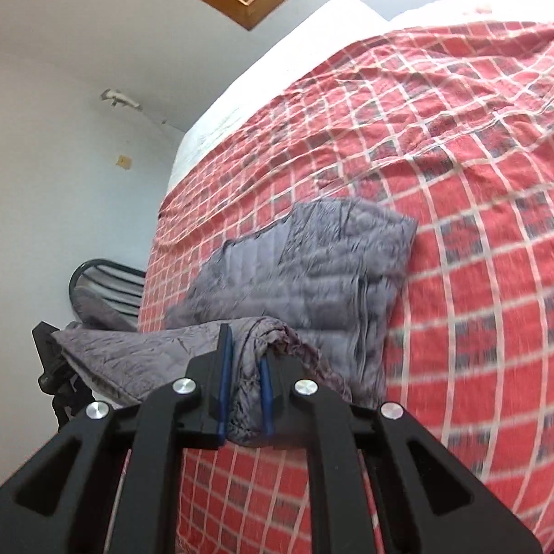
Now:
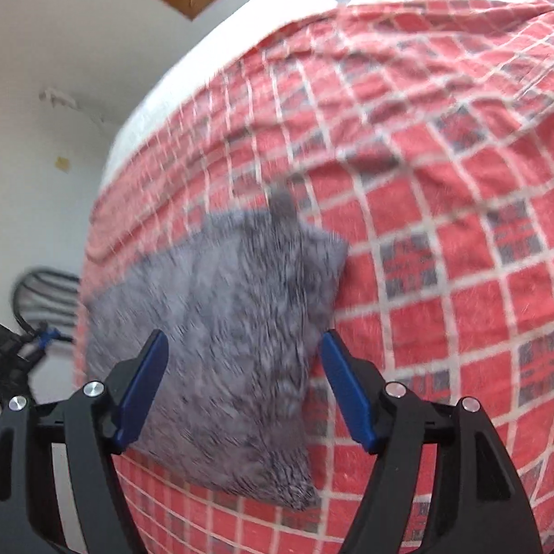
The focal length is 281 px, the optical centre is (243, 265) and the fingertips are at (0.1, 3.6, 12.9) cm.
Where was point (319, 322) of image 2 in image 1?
[397, 282]
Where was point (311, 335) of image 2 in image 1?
[391, 291]
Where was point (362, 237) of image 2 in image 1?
[427, 220]
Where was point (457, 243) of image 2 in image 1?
[495, 222]
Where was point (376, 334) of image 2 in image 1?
[440, 289]
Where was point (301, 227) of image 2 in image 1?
[381, 211]
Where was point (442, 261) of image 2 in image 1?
[485, 235]
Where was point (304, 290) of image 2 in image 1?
[384, 258]
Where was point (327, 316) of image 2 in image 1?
[403, 278]
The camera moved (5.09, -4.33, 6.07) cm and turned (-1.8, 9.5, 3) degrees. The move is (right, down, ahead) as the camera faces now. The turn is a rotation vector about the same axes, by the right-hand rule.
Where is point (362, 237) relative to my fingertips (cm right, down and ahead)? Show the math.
Same point in image 1: (427, 220)
Lens distortion: too large to triangulate
Depth ≈ 21.3 cm
Right of the camera ≈ 9.7 cm
Down from the camera ≈ -2.3 cm
Offset = (right, down, depth) - fingertips = (9.7, -2.3, 21.3) - (0.1, 3.6, 12.9) = (9.6, -5.9, 8.4) cm
If I closed now, would that point be between the fingertips? no
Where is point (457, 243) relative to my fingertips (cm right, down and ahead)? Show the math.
Same point in image 1: (495, 222)
Lens distortion: too large to triangulate
Depth ≈ 15.7 cm
Right of the camera ≈ 15.2 cm
Down from the camera ≈ -1.6 cm
Offset = (right, down, depth) - fingertips = (15.2, -1.6, 15.7) - (0.1, 3.6, 12.9) = (15.1, -5.2, 2.8) cm
If I closed now, would that point be between the fingertips? no
